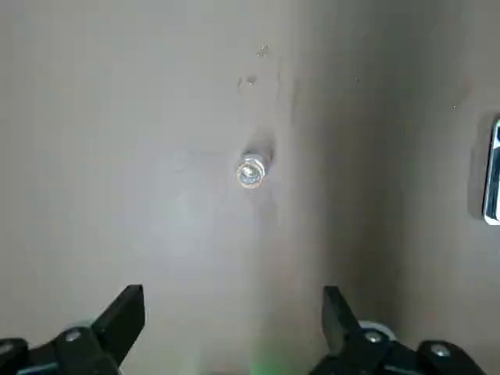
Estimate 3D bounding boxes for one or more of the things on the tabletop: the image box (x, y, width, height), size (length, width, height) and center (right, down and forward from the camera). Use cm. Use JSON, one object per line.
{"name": "small clear glass vial", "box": [236, 152, 34, 37], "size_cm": [6.5, 5.6, 2.9], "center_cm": [0.4, -3.1, 56.4]}

